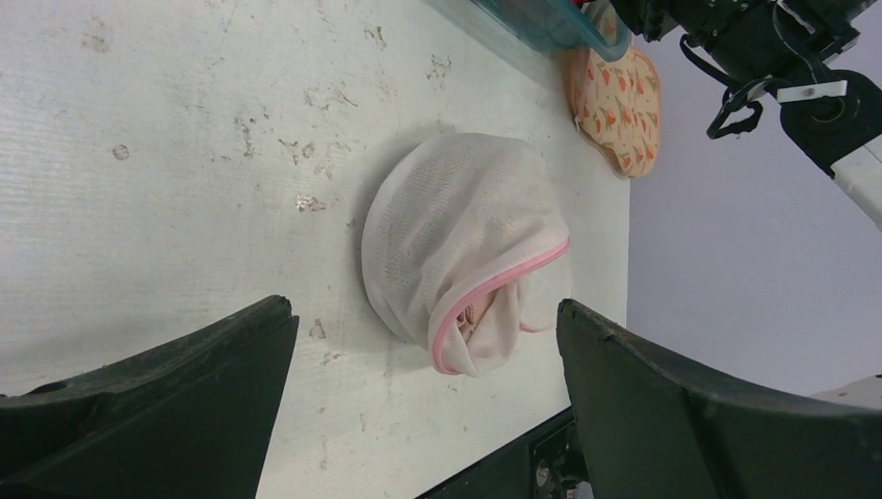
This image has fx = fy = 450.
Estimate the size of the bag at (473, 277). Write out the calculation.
Physical span ≈ 16.7 cm
Edge pixels: (424, 143), (504, 361)
Span in the image = sqrt((504 - 424)^2 + (361 - 143)^2) = 232 px
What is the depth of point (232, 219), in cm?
24.0
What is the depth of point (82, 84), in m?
0.188
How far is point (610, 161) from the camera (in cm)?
68.3
